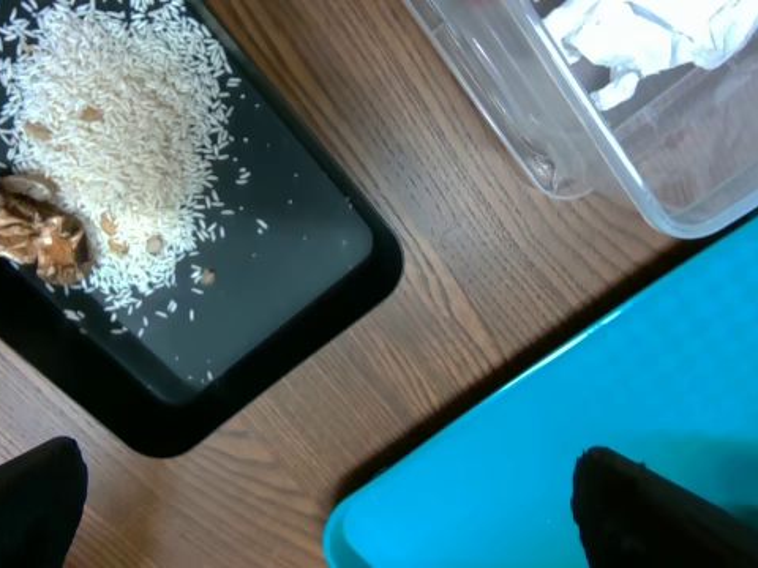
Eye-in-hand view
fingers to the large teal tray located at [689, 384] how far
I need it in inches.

13.2 in

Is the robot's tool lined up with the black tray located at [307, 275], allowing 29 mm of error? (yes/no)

no

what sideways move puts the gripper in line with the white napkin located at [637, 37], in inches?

5.4 in to the right

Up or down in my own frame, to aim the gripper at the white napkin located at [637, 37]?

up

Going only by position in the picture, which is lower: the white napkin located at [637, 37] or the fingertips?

the fingertips

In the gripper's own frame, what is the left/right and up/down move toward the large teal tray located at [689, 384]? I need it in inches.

9.2 in to the right; 5.2 in down

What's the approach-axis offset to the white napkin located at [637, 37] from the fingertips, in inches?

7.2 in

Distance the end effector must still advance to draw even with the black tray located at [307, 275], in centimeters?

19.7 cm

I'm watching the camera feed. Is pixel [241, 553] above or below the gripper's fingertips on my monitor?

below

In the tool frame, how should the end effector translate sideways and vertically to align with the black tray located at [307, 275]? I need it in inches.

0.6 in to the left; 2.1 in down

